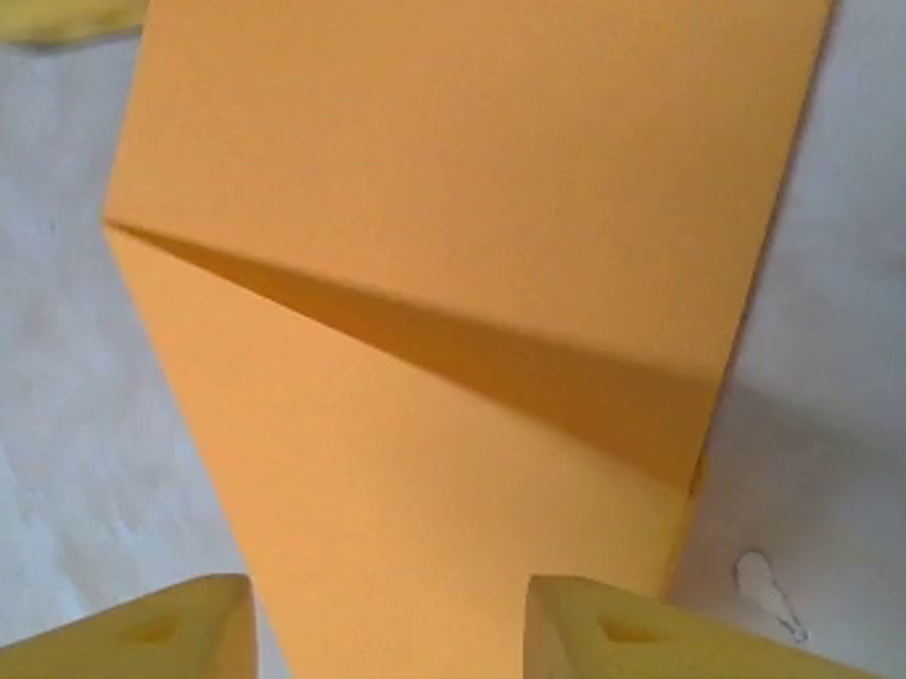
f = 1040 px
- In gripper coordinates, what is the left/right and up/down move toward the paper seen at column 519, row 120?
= right by 1.8 cm / up by 2.3 cm
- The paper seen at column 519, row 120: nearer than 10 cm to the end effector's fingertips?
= yes
